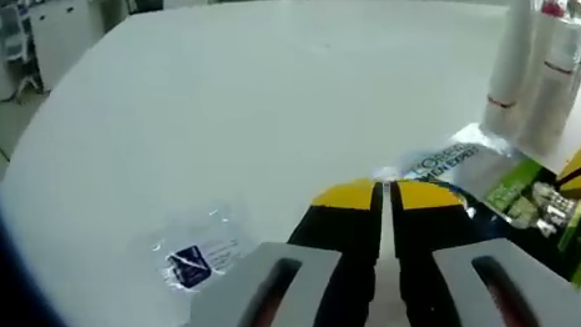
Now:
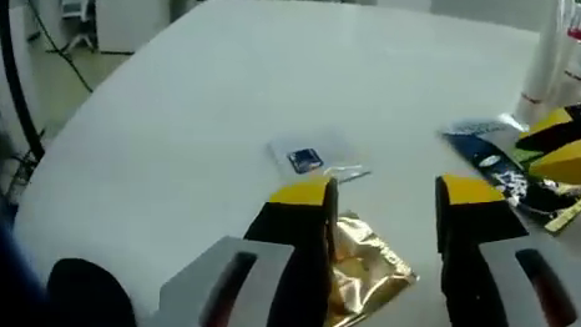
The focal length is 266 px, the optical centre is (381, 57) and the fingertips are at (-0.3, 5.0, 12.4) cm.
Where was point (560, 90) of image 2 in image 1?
[541, 88]
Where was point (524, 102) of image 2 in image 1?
[492, 108]
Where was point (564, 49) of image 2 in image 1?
[540, 32]
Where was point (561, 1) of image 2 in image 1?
out of view
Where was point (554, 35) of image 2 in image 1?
[527, 14]
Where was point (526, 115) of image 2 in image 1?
[497, 124]
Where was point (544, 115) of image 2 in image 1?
[519, 120]
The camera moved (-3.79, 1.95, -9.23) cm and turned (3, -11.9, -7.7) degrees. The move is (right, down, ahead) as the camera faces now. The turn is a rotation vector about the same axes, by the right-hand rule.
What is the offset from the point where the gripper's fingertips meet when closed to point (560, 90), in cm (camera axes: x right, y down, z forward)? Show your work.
Match in image 1: (541, 88)
Lens distortion: too large to triangulate
Estimated depth ≈ 25.5 cm
Right of the camera ≈ 20.8 cm
Down from the camera ≈ 3.9 cm
Offset = (right, down, depth) − fingertips = (20.8, 3.9, 25.5) − (-0.3, 5.0, 12.4) = (21.1, -1.1, 13.1) cm
Between the fingers? no
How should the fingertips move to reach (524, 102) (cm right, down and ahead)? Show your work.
Match in image 1: (492, 108)
Lens distortion: large, but it has little effect on this depth
Corrected for the turn = (492, 108) rotated by (-3, 11.9, 7.7) degrees = (556, 150)
Parallax in y = 150 − 102 = 48 px
Pixels from centre = 150 − 57 = 93 px
Depth = (focal length × move down − pixels from centre × move ahead) ÷ parallax = (266 × 1.95 − 93 × (-9.23)) ÷ 48 = (518.7 − (-858.39)) ÷ 48 = 1377.09 ÷ 48 = 28.7 cm
Right of the camera ≈ 17.4 cm
Down from the camera ≈ 5.6 cm
Offset = (right, down, depth) − fingertips = (17.4, 5.6, 28.7) − (-0.3, 5.0, 12.4) = (17.7, 0.6, 16.3) cm
Between the fingers? no
